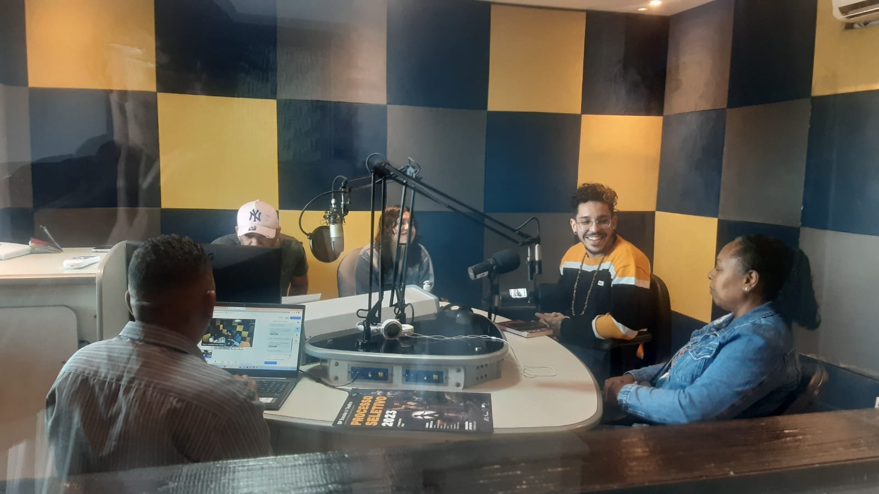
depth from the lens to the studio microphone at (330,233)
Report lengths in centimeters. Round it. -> 197
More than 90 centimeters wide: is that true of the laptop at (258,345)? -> No.
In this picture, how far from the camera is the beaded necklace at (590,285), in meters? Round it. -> 2.19
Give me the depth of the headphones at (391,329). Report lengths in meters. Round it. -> 2.05
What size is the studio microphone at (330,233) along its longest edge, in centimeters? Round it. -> 23
